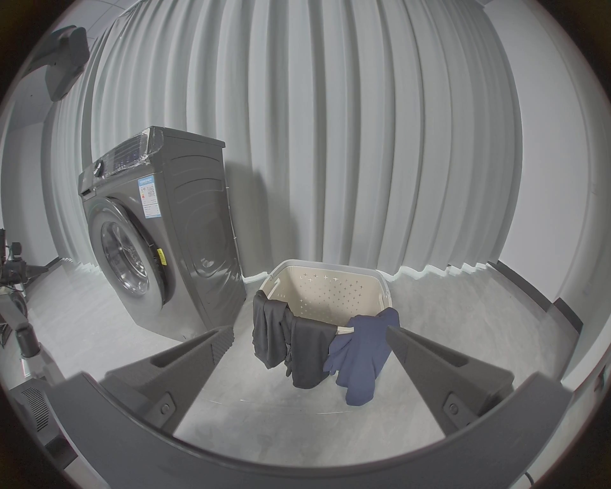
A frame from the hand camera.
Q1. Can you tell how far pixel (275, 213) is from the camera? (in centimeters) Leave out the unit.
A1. 92

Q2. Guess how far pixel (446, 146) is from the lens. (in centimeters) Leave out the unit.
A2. 72

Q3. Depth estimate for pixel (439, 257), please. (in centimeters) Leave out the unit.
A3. 106

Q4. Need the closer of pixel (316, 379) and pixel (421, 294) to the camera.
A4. pixel (316, 379)

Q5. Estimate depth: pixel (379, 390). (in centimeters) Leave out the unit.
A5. 45

